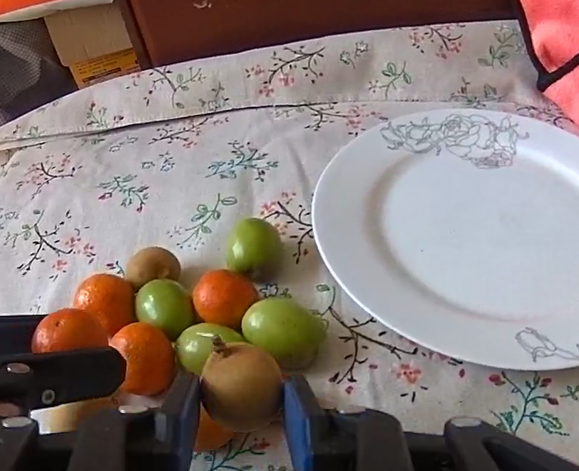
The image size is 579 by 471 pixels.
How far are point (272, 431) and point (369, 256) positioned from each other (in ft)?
0.32

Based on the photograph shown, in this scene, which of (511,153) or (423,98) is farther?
(423,98)

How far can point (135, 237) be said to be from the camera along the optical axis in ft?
1.04

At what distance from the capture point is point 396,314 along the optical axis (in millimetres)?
228

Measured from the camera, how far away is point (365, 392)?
21.6 centimetres

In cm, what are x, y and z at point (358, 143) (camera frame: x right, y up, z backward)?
(4.3, 5.7, -32.6)

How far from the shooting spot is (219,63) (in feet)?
1.31

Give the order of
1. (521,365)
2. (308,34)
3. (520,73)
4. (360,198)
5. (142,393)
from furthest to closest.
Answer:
(308,34) > (520,73) > (360,198) > (142,393) > (521,365)

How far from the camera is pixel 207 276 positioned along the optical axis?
9.75 inches

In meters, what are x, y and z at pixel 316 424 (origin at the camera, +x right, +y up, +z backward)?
(0.006, -0.037, -0.101)

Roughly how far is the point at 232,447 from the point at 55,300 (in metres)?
0.15

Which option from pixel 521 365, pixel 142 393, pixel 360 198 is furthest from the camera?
pixel 360 198

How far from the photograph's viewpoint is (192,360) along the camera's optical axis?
222mm

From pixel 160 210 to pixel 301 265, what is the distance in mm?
107

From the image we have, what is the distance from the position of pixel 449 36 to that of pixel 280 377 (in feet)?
1.08

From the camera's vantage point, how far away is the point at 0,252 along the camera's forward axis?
32.9cm

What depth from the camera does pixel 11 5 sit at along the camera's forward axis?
1.547 ft

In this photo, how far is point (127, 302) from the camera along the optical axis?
251mm

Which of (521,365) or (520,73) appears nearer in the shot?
(521,365)

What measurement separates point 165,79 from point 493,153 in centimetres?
25.7

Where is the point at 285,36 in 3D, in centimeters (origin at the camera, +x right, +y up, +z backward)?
(-0.1, 16.2, -41.3)

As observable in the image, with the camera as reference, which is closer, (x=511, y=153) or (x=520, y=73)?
(x=511, y=153)

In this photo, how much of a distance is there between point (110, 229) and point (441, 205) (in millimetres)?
204
